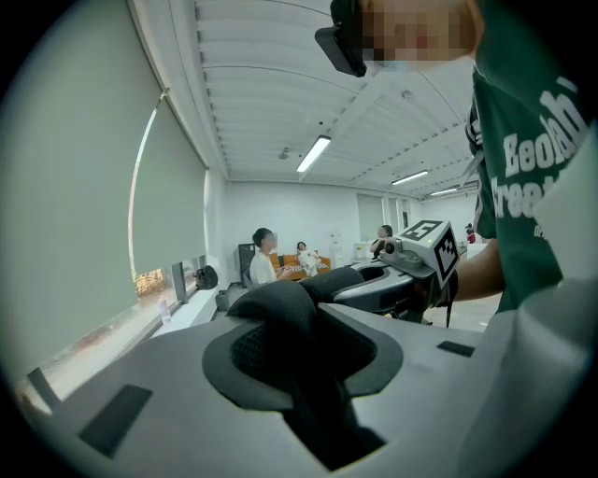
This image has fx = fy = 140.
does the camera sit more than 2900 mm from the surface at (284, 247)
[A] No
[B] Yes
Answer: [B] Yes
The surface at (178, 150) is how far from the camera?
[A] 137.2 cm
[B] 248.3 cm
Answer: [A] 137.2 cm
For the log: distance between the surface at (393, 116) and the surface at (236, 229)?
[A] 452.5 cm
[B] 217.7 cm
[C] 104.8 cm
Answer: [A] 452.5 cm
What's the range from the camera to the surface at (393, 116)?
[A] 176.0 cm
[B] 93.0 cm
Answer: [A] 176.0 cm
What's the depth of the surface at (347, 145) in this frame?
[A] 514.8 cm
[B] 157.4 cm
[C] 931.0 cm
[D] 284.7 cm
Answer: [D] 284.7 cm
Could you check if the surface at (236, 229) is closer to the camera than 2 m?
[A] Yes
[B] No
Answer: [B] No
